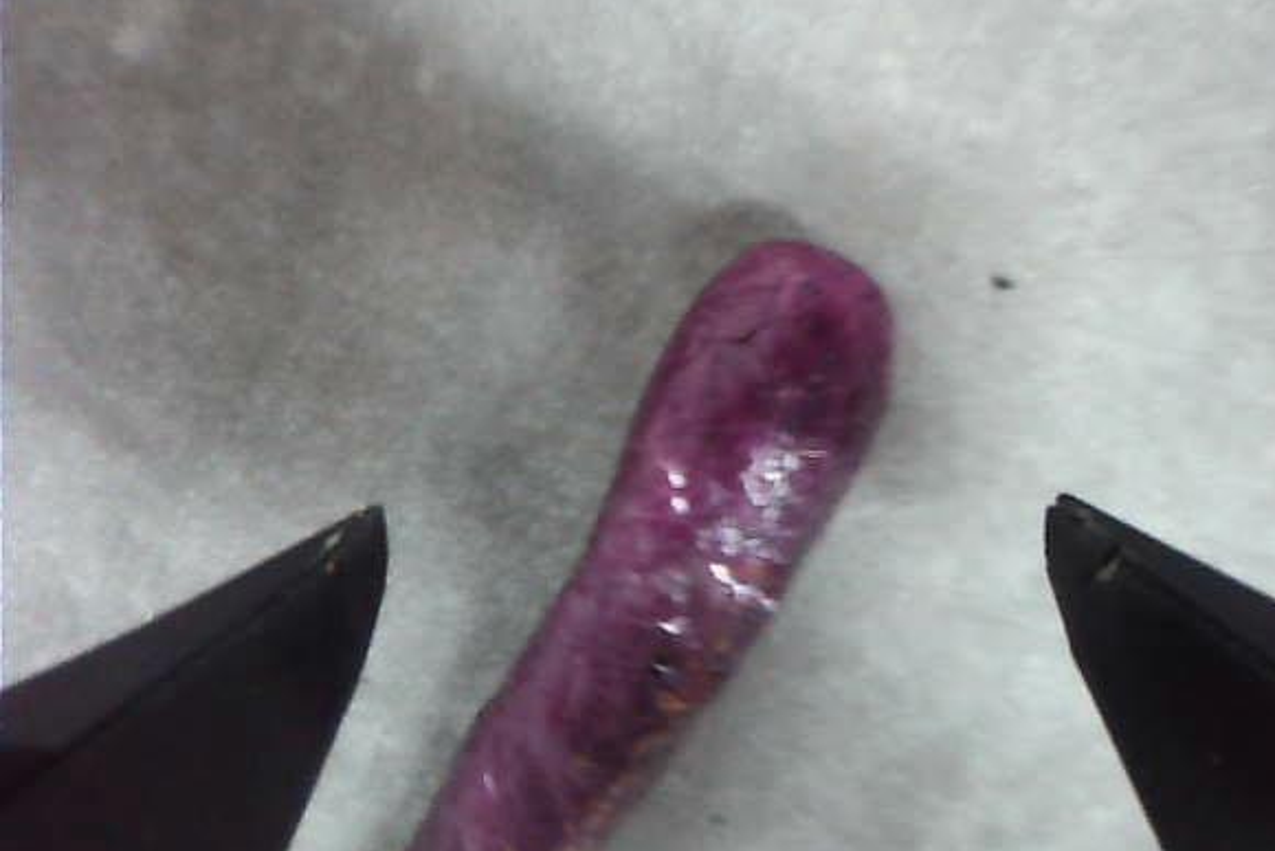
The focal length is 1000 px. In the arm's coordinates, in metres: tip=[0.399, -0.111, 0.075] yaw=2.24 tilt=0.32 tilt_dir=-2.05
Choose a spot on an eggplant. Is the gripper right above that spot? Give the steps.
Eggplant: at (704, 553)
Going straight down, the gripper lands at: (743, 488)
Error right in the image ≈ -0.007 m
Error up in the image ≈ -0.011 m
Image right, in the arm's axes = (cos(yaw), sin(yaw)) = (cos(2.24), sin(2.24)) = (-0.620, 0.784)
Image up, in the arm's axes = (-sin(yaw), cos(yaw)) = (-0.784, -0.620)
Move = error right × image right + error up × image up = -0.007 × (-0.620, 0.784) + (-0.011) × (-0.784, -0.620) = (0.013, 0.001) m
New position = tip + move = (0.399, -0.111) + (0.013, 0.001) = (0.412, -0.110) m
Distance to move = √(0.013² + 0.001²) = 0.013 m
Lined up (within 0.02 m)? 0.013 < 0.02, so yes
